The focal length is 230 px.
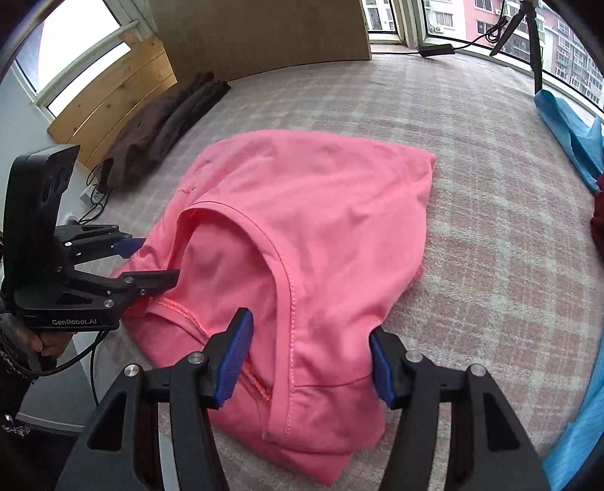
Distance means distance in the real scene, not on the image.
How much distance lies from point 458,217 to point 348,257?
0.102 meters

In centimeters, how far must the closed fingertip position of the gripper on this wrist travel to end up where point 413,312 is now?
6.8

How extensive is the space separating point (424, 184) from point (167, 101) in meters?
0.412

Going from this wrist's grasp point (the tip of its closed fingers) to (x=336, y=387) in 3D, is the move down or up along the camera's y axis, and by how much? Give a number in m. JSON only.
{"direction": "down", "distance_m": 0.023}

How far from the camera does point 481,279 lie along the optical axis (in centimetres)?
12.2

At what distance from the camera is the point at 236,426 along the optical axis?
103 mm

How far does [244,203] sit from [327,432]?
0.136m

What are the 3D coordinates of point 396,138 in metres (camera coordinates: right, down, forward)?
(0.095, -0.112, 0.201)

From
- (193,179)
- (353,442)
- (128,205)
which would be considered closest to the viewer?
(353,442)

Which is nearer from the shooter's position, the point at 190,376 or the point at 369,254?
the point at 190,376

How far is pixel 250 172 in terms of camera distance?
162 millimetres

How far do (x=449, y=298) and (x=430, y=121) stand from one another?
19.5cm

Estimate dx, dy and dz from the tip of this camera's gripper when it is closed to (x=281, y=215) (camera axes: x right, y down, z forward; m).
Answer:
(-0.013, -0.057, 0.002)

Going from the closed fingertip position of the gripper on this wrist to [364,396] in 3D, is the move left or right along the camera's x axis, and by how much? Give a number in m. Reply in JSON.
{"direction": "right", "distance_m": 0.027}

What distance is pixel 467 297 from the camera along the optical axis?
0.121 meters

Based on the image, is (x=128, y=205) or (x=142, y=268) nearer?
(x=142, y=268)

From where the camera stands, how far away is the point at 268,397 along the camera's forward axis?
10.3cm

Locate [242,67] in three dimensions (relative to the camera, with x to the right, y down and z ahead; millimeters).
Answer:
(-136, -417, 395)

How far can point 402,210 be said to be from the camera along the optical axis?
0.426ft

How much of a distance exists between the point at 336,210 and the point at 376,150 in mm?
67

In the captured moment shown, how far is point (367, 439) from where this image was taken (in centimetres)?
8.5

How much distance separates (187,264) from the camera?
0.475 feet

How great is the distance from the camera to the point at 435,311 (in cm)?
12.5

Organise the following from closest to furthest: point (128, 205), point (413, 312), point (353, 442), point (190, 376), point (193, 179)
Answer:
point (190, 376) → point (353, 442) → point (413, 312) → point (193, 179) → point (128, 205)

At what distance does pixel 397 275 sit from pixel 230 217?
99mm

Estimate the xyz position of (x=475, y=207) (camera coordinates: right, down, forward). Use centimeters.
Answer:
(13.6, -3.4, 14.4)

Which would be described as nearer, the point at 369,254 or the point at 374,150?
the point at 369,254
